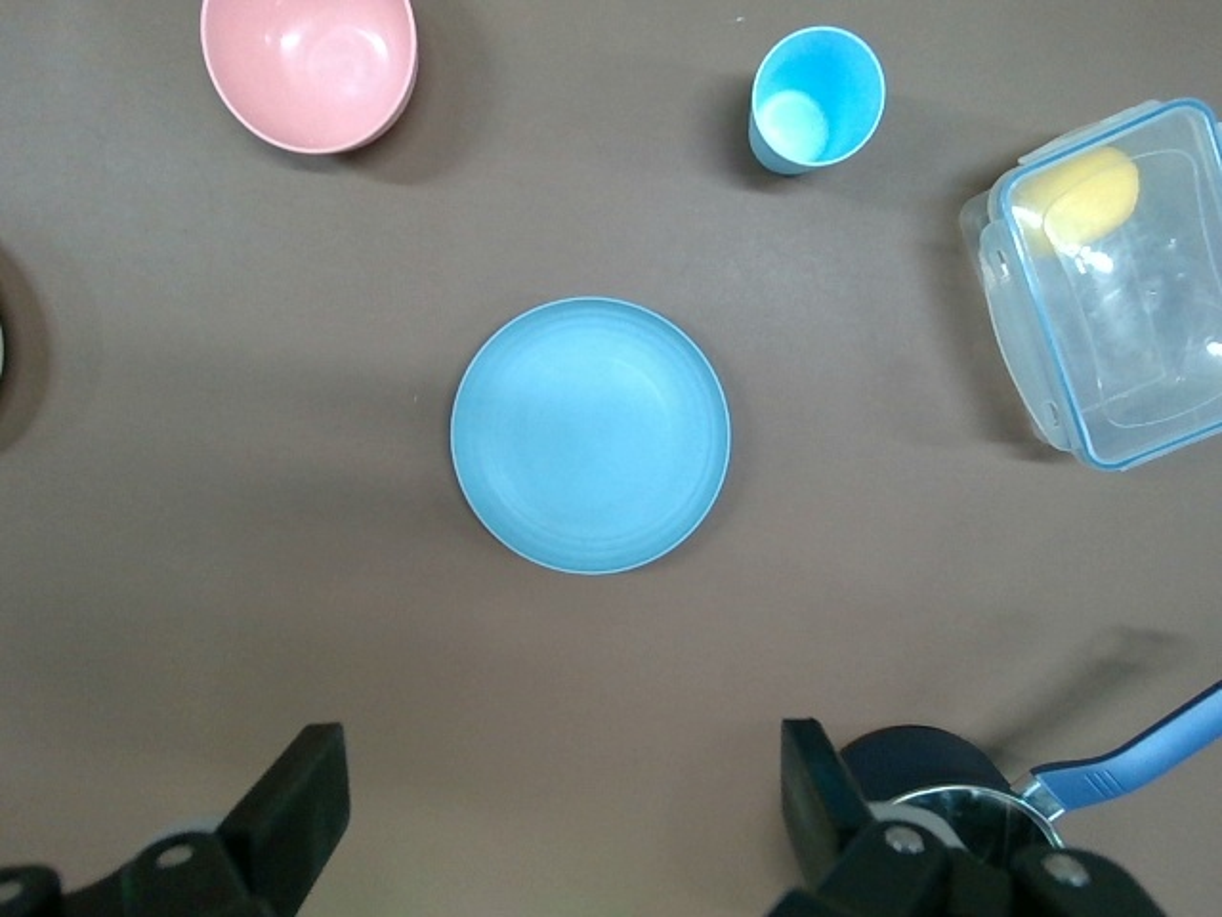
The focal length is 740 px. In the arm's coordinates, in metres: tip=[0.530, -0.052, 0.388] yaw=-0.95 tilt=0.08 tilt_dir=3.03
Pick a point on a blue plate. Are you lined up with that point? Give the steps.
Blue plate: at (590, 434)
Where the gripper would land: (623, 452)
Error right in the picture ~ -0.024 m
Error up in the picture ~ 0.013 m
Picture right, in the arm's axes = (cos(yaw), sin(yaw)) = (cos(-0.95), sin(-0.95)) = (0.582, -0.813)
Picture up, in the arm's axes = (-sin(yaw), cos(yaw)) = (0.813, 0.582)
Move = error right * picture right + error up * picture up = -0.024 * (0.582, -0.813) + 0.013 * (0.813, 0.582) = (-0.003, 0.027) m
Target = tip + move = (0.530, -0.052) + (-0.003, 0.027) = (0.527, -0.025) m
Distance to move = sqrt((-0.003)**2 + 0.027**2) = 0.027 m
Lined up (within 0.02 m)? 0.027 >= 0.02, so no
